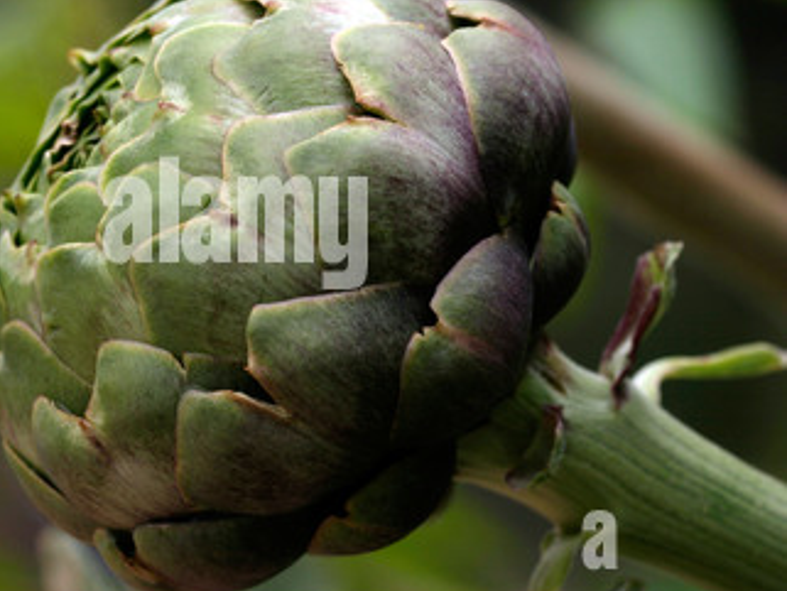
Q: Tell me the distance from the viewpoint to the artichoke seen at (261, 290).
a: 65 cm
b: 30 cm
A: b: 30 cm
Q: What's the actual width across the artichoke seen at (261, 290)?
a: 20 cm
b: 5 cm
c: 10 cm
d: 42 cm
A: c: 10 cm
